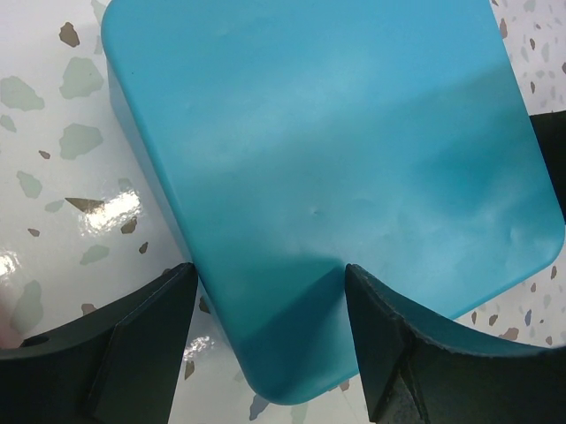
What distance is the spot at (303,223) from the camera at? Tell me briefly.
The spot at (303,223) is at a depth of 14.4 cm.
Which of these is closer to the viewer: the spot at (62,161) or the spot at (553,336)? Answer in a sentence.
In this photo, of the spot at (62,161) and the spot at (553,336), the one closer to the camera is the spot at (62,161).
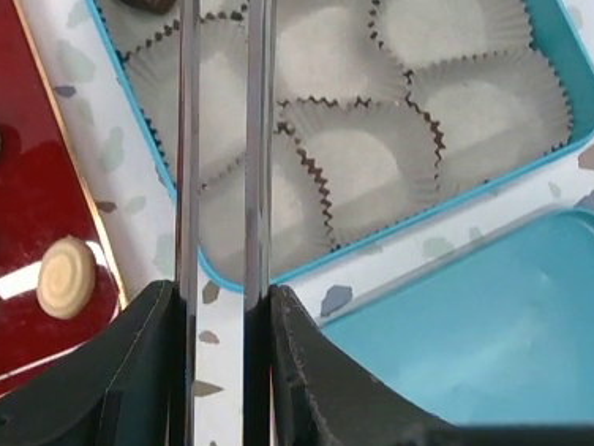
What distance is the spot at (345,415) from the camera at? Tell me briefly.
The spot at (345,415) is at a depth of 7.5 cm.
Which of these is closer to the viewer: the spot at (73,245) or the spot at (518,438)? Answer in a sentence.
In this photo, of the spot at (73,245) and the spot at (518,438), the one closer to the camera is the spot at (518,438).
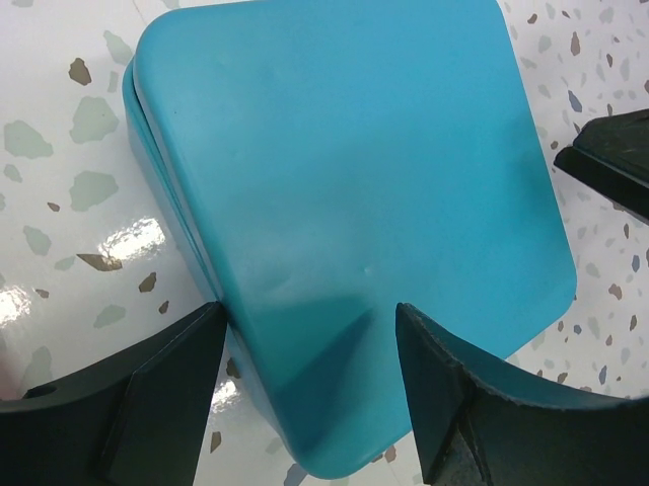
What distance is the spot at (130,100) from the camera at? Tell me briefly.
The spot at (130,100) is at a depth of 13.8 cm.
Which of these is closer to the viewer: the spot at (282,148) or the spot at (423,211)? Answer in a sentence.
In this photo, of the spot at (282,148) and the spot at (423,211), the one closer to the camera is the spot at (282,148).
